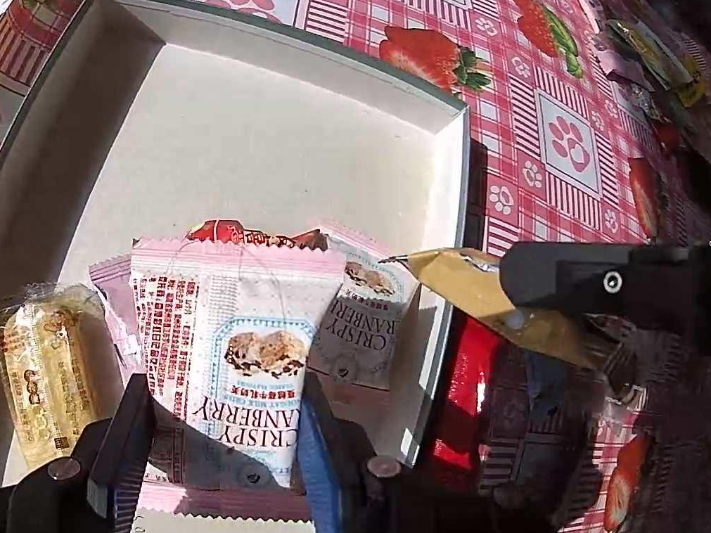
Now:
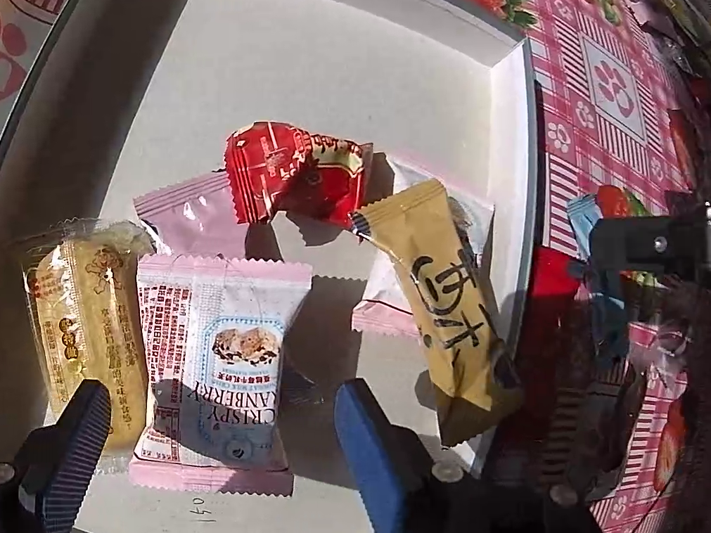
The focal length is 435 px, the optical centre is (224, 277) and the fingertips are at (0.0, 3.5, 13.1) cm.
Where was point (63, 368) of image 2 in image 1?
[29, 411]
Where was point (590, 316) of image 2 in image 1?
[525, 371]
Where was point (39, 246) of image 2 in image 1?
[5, 308]
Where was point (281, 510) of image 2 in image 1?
out of view
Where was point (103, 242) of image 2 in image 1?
[59, 304]
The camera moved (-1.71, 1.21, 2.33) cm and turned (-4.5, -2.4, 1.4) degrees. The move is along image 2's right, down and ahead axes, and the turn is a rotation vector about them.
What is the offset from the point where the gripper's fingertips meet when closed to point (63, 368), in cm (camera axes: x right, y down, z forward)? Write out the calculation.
In image 1: (29, 411)
Lens distortion: too large to triangulate
Depth ≈ 14.8 cm
Right of the camera ≈ -5.8 cm
Down from the camera ≈ 3.3 cm
From the fingertips = (right, down, depth) − fingertips = (-5.8, 3.3, 14.8) − (0.0, 3.5, 13.1) = (-5.8, -0.2, 1.7) cm
Is that point where the fingertips would close? no
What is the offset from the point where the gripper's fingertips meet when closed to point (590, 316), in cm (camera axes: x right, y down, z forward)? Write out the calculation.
In image 1: (525, 371)
Lens distortion: too large to triangulate
Depth ≈ 17.3 cm
Right of the camera ≈ 20.0 cm
Down from the camera ≈ 2.1 cm
From the fingertips = (right, down, depth) − fingertips = (20.0, 2.1, 17.3) − (0.0, 3.5, 13.1) = (20.0, -1.4, 4.2) cm
Is that point where the fingertips would close? no
